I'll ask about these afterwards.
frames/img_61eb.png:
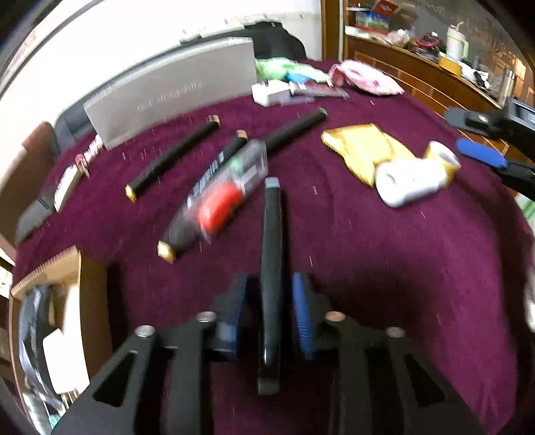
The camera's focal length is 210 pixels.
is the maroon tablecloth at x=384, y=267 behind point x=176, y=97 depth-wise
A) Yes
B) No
B) No
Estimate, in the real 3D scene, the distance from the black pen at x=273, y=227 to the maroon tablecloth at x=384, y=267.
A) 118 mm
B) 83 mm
B) 83 mm
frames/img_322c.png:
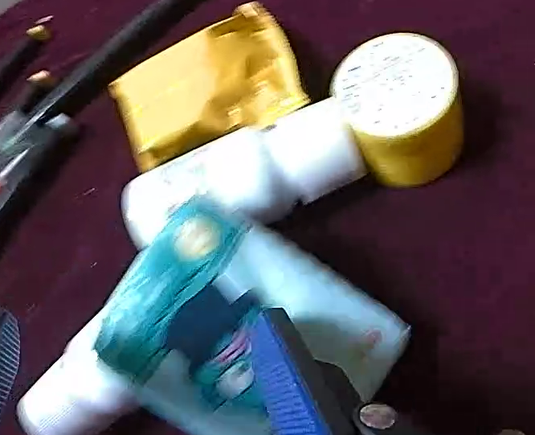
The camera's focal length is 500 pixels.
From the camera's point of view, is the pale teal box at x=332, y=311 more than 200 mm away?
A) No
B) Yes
A) No
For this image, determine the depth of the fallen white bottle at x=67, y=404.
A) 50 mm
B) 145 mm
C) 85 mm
B) 145 mm
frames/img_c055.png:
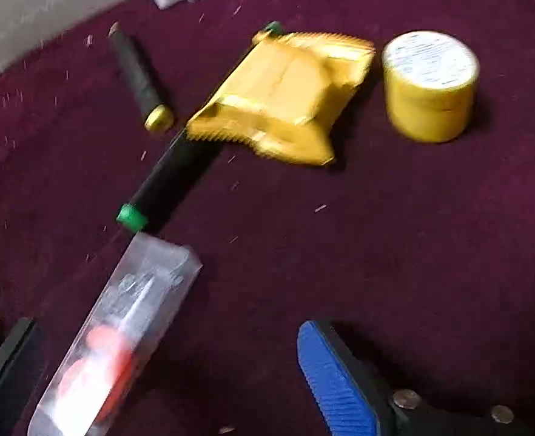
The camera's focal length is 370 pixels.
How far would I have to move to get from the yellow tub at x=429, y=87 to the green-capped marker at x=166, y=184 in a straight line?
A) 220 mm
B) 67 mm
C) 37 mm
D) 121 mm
D) 121 mm
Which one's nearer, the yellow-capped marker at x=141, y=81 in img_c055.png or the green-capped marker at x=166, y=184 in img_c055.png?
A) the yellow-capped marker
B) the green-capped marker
B) the green-capped marker
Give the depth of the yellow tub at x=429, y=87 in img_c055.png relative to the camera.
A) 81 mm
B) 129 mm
B) 129 mm
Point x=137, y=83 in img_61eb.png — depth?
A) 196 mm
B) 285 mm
A) 196 mm
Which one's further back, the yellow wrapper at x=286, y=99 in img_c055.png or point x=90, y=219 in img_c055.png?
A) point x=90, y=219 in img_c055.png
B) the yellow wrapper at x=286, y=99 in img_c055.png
A) point x=90, y=219 in img_c055.png
